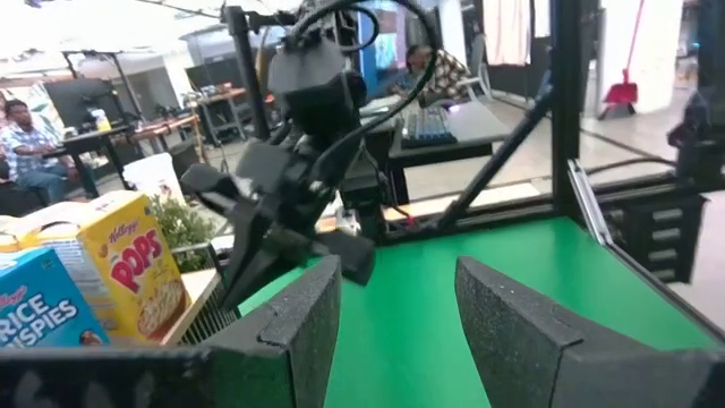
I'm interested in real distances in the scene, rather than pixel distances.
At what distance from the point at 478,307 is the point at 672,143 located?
80.0 centimetres

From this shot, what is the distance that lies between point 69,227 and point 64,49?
5.465 m

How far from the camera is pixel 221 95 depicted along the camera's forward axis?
494.3 cm

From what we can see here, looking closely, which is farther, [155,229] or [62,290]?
[155,229]

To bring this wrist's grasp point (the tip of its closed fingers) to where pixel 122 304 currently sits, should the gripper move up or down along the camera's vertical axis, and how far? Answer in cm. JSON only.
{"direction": "down", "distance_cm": 5.8}

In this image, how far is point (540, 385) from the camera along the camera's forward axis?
0.063 meters

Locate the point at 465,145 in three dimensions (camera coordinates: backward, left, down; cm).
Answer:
(-103.7, -28.1, -17.4)

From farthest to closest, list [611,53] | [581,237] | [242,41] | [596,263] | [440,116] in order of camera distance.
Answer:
[611,53], [440,116], [242,41], [581,237], [596,263]

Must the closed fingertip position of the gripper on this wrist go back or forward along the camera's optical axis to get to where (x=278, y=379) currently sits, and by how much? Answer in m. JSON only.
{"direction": "back", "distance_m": 0.055}

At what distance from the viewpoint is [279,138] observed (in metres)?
0.335

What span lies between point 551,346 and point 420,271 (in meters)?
0.548

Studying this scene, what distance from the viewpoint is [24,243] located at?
27.4cm

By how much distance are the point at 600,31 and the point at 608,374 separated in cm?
464.5

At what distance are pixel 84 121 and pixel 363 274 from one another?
442.1cm

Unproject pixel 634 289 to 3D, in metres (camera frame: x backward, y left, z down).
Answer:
(-0.466, -0.346, 0.106)

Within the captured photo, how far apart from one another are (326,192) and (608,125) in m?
4.355

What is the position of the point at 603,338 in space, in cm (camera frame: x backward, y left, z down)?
(-6.0, -3.9, 2.2)

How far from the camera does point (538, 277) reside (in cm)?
52.7

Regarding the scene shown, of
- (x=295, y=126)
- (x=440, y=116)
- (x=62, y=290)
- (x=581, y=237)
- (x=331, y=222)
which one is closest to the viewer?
(x=62, y=290)

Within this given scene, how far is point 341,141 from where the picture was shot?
333 mm

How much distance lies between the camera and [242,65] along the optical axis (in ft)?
3.587

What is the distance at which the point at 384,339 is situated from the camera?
475 mm

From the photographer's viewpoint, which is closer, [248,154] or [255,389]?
[255,389]

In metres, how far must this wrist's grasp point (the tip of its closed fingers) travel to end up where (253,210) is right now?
0.231

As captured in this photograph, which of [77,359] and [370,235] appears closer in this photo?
[77,359]

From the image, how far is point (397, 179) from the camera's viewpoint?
45.21 inches

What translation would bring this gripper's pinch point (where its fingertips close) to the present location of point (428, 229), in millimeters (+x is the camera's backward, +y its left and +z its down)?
(-579, -108, 23)
